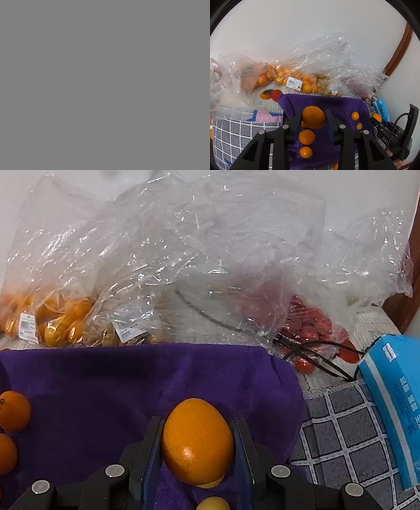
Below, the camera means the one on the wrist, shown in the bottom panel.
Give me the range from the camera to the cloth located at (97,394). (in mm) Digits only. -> 230
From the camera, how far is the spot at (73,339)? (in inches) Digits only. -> 10.8
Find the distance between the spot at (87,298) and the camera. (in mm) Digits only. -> 301
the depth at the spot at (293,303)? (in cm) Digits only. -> 30.4
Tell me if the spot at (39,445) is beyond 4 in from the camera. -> Yep
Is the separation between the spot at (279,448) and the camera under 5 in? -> Nope
